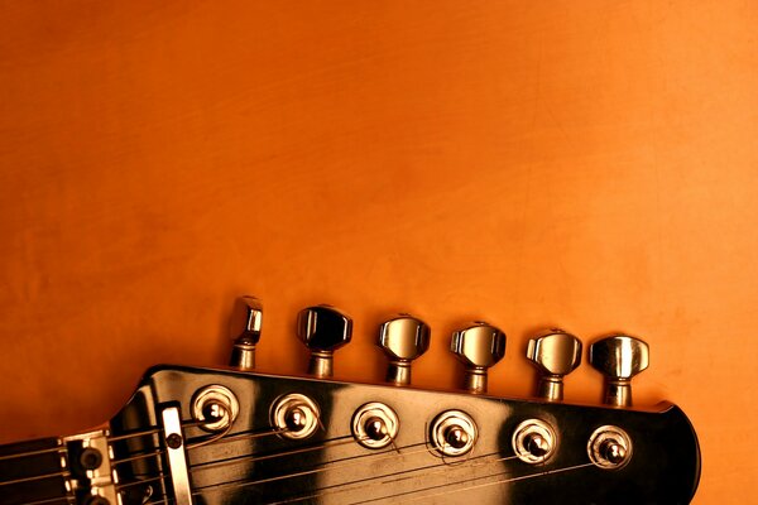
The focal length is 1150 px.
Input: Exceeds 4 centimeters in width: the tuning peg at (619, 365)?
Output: No.
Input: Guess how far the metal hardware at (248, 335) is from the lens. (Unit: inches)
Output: 14.4 inches.
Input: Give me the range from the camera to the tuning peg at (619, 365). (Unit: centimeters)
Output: 38.6 centimeters.
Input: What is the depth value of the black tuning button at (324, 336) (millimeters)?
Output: 368 millimeters.
